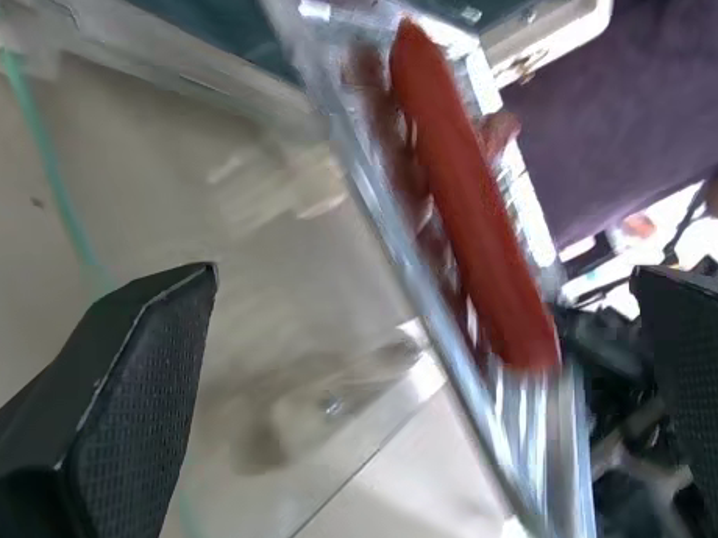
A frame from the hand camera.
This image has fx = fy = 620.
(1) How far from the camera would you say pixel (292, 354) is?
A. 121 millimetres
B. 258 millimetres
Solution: B.
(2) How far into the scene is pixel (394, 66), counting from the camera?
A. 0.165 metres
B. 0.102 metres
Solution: A.
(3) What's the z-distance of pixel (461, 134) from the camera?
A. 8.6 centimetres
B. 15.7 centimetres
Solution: B.
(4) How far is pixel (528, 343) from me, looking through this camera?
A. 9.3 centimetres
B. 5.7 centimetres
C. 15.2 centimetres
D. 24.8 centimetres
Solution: C.
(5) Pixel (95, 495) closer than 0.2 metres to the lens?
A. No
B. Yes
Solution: B.
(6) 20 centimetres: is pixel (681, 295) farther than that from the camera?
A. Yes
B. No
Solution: B.
